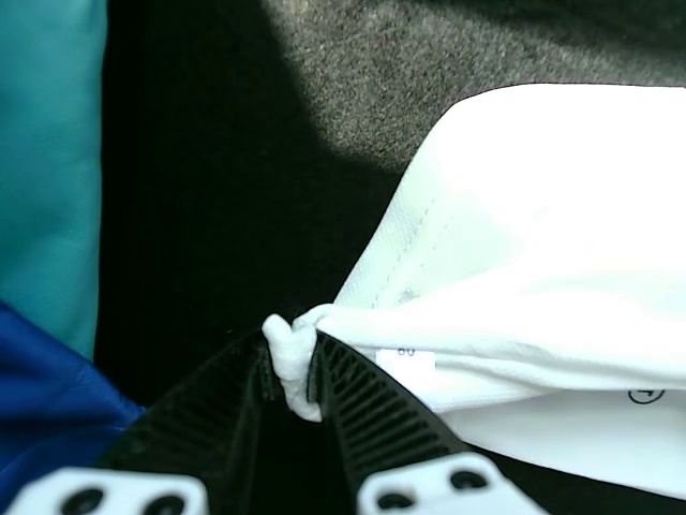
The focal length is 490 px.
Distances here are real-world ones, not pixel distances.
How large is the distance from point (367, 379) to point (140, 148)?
0.107 meters

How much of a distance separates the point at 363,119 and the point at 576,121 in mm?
60

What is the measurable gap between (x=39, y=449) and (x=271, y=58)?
0.139 metres

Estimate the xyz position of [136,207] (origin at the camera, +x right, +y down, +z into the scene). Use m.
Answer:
(-0.065, -0.014, 0.163)

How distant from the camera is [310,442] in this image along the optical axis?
0.559 ft

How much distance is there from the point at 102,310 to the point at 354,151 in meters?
0.103

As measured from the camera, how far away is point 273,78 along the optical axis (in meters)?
0.152

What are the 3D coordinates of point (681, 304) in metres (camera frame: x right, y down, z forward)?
(0.094, 0.014, 0.132)

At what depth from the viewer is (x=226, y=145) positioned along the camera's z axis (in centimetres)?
15.7

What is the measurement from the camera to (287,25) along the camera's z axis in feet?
0.486

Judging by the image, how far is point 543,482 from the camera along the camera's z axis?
6.52 inches

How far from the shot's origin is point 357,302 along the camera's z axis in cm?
15.1

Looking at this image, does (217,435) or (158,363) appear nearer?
(217,435)

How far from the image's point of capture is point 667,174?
0.132 meters

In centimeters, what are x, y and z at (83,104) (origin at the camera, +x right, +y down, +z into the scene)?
(-6.6, -3.9, 13.1)

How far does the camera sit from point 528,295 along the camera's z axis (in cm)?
13.2

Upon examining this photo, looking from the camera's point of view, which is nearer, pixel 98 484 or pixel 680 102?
pixel 98 484

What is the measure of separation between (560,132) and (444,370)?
72 millimetres

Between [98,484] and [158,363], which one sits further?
[158,363]

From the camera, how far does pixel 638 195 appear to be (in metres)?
0.132

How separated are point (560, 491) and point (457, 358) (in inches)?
3.12
